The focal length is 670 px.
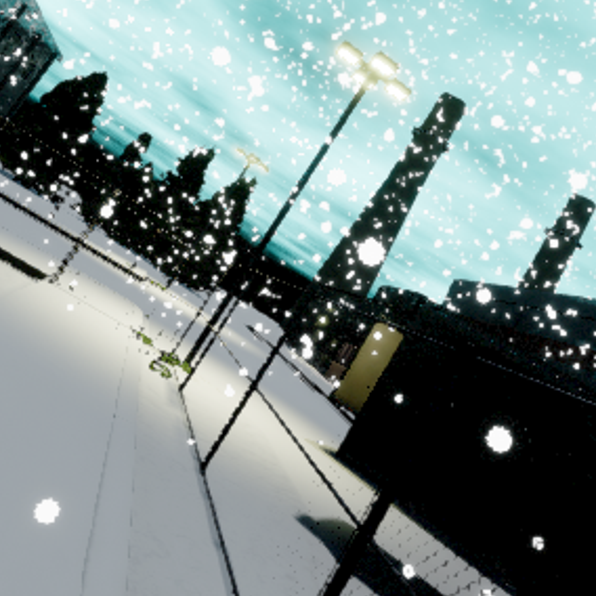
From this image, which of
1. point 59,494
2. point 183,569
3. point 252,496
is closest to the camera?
point 59,494

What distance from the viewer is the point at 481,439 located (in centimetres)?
1008

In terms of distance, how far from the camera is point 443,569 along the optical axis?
14246 millimetres

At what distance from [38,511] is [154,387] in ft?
30.8

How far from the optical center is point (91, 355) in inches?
495

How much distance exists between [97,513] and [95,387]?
445cm

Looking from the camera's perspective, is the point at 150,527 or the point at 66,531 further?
the point at 150,527

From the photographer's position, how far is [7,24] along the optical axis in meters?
66.1

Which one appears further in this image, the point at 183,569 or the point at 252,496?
the point at 252,496

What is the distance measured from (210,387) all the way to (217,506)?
356 inches

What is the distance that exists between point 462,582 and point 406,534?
1.70 m

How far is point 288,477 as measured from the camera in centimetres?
1371

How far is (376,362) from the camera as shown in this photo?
19.5 m

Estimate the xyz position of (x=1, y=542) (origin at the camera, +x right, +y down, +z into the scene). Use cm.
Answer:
(-203, 166, 512)

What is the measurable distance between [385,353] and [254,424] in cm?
470

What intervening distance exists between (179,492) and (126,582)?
331 cm

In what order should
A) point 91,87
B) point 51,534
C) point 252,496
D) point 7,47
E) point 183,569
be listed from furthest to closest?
point 91,87, point 7,47, point 252,496, point 183,569, point 51,534

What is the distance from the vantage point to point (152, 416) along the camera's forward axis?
11.7 m

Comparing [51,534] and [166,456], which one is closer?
[51,534]

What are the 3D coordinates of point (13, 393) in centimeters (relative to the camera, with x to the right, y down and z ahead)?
(-323, 104, 826)

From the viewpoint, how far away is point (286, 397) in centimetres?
2745

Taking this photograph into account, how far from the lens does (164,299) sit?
127ft

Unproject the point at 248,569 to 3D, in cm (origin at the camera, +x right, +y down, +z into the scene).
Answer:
(-49, 290, 779)
